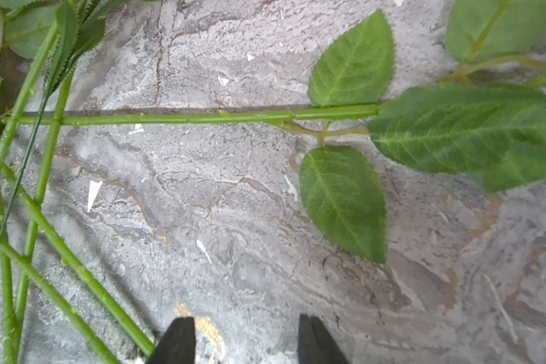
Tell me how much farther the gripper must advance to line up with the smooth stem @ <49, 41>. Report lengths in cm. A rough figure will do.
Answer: 12cm
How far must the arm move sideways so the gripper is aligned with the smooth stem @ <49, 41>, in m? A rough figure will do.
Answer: 0.11m to the left
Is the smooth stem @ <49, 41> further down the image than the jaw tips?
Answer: no
